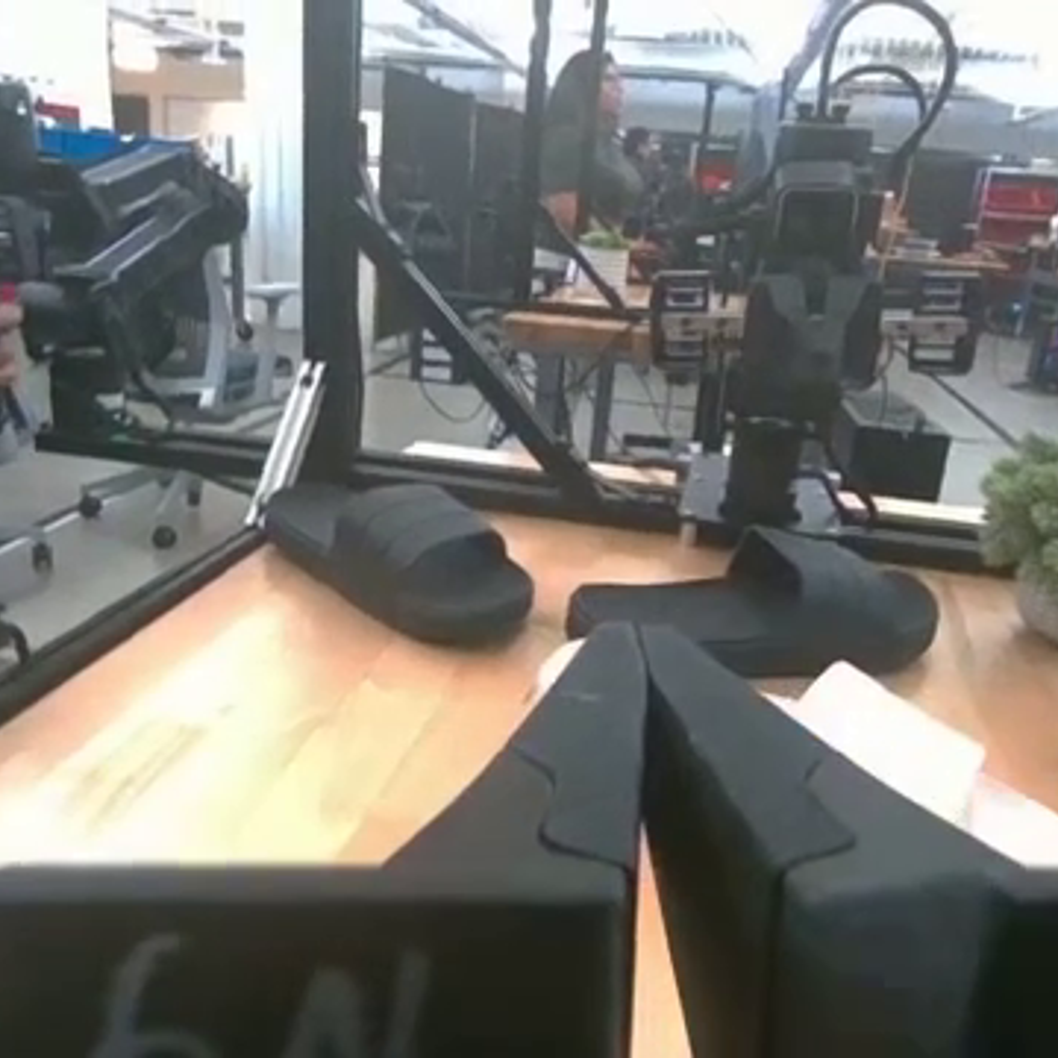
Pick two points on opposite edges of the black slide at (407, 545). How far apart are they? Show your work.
Physical size ≈ 9.5 cm
Edge pixels: (364, 610), (444, 490)
Apparent size = √((444 - 364)² + (610 - 490)²) = 144 px
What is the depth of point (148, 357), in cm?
91.6
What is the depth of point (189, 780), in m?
0.425
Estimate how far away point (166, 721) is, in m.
0.467
